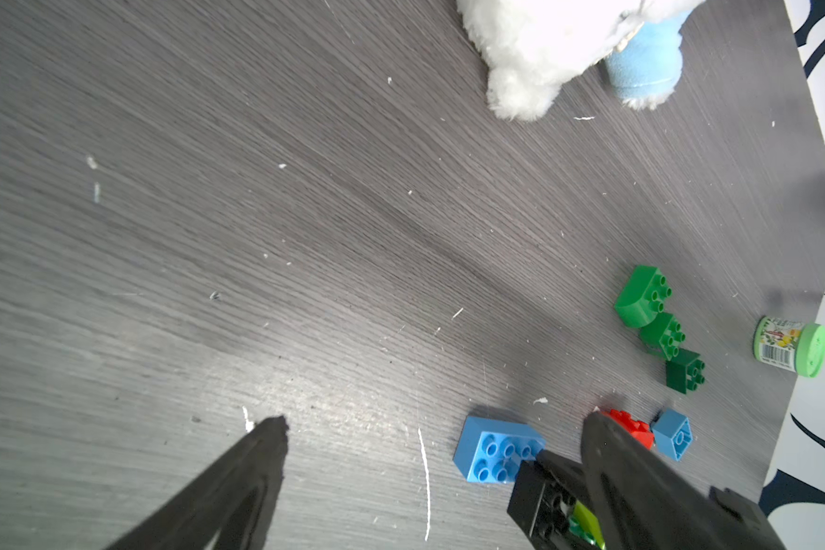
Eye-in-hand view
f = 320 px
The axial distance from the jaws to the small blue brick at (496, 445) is 0.07 m.
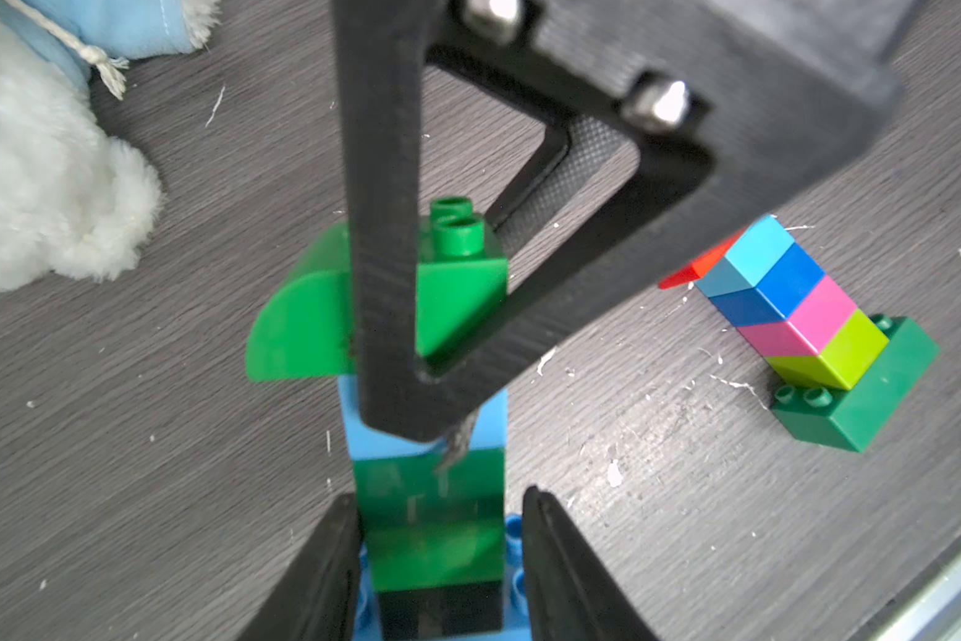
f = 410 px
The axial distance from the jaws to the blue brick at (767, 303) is 0.10 m.
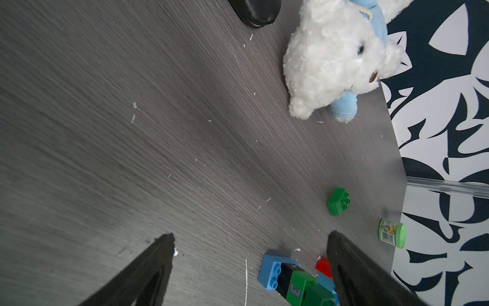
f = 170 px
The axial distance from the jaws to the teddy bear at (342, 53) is 0.14 m.
